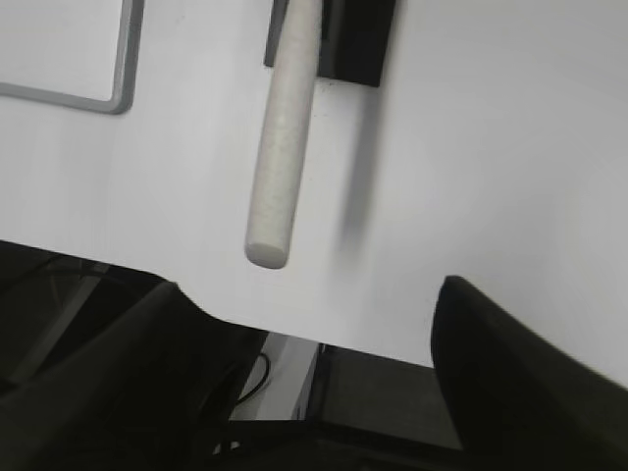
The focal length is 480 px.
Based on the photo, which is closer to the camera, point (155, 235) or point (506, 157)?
point (506, 157)

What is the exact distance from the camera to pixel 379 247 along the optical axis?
34.0cm

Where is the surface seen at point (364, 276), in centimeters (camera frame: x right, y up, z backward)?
(3.5, -4.2, -34.5)

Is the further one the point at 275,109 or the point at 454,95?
the point at 454,95

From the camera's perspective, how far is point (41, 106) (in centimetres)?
34.4

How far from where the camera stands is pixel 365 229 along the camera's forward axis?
13.34 inches

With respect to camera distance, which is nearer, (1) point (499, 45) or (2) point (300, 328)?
(1) point (499, 45)

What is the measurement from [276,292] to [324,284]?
1.42 inches

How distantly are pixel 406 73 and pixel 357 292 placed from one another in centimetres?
15.6

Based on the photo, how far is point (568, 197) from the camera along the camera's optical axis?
32.3 centimetres

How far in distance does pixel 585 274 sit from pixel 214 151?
26.9cm

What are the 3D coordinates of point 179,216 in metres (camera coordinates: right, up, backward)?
(-0.099, 0.001, -0.349)

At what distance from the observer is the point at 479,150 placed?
323 mm

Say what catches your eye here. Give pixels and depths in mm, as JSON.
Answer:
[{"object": "stand", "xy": [359, 40], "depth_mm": 313}, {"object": "knife handle", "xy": [283, 137], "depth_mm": 185}, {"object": "board", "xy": [108, 59], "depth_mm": 332}]

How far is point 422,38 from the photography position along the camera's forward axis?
31.5 cm

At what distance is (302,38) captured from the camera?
0.185m

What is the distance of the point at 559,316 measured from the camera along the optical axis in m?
0.337
